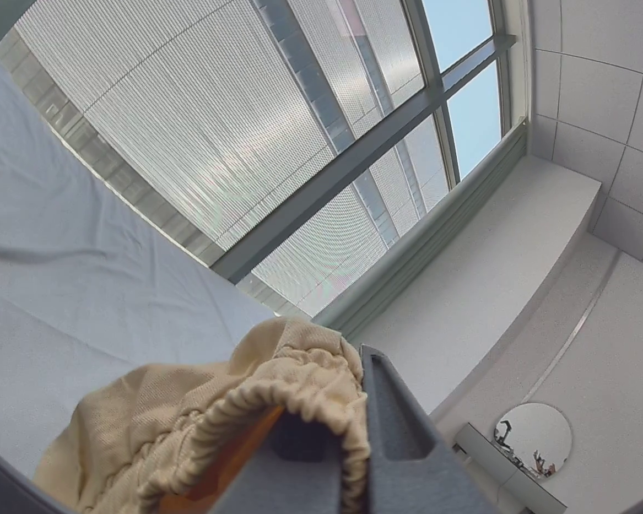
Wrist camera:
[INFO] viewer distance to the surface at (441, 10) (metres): 1.2
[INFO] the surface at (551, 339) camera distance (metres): 2.1
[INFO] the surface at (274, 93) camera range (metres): 1.1
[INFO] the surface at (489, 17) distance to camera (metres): 1.4
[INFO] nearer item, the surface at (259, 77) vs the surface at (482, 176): surface at (259, 77)
